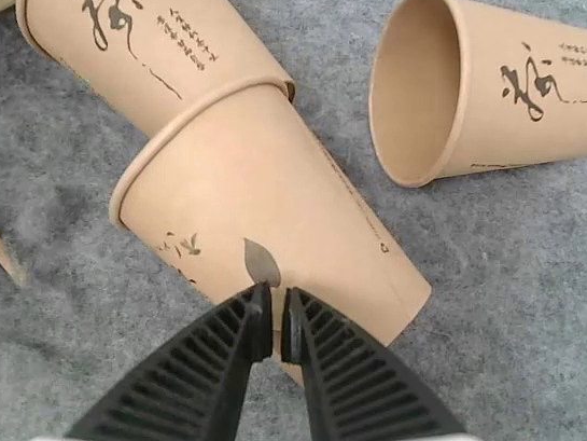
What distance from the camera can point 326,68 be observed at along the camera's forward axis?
23.1 centimetres

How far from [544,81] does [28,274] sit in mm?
194

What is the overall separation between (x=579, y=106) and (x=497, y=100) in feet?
0.122

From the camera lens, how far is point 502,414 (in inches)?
6.81

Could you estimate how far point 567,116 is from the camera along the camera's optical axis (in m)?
0.166

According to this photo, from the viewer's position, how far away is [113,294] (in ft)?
0.600

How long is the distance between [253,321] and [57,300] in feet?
0.333

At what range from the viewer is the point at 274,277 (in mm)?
137

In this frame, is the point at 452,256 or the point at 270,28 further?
the point at 270,28

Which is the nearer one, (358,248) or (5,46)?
(358,248)

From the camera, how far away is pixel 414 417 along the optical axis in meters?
0.084

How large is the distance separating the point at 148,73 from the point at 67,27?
0.030 m

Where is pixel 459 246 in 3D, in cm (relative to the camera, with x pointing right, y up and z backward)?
(6.8, -1.1, -19.8)

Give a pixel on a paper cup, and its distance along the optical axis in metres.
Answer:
(276, 228), 0.149 metres

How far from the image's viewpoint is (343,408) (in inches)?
3.43

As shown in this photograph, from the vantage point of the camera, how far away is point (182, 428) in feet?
0.264

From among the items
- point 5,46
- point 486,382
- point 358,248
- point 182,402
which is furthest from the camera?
point 5,46

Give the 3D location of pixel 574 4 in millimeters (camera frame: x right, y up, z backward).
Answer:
(150, 115, -255)
